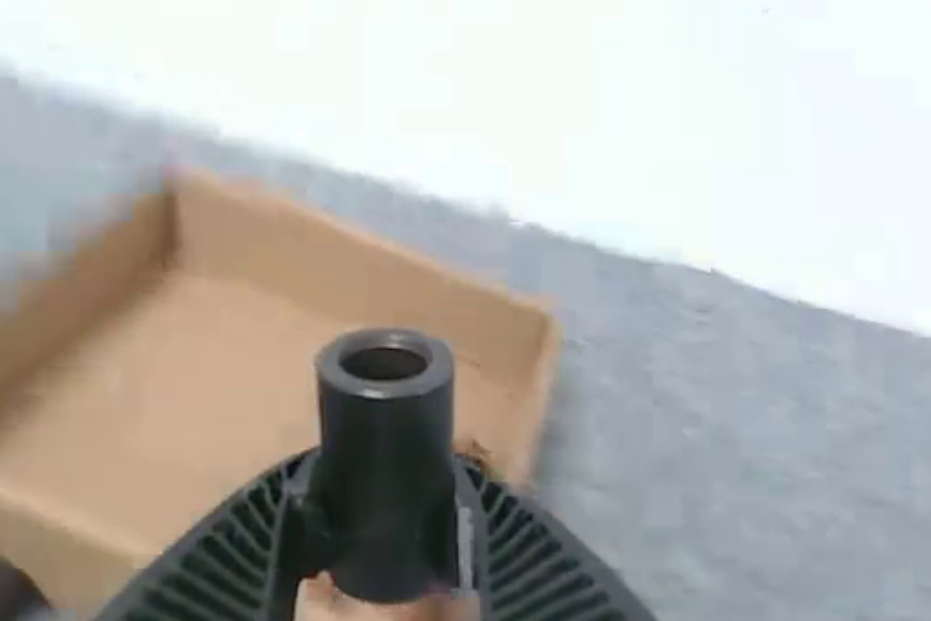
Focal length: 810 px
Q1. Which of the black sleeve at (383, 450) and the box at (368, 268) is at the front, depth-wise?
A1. black sleeve

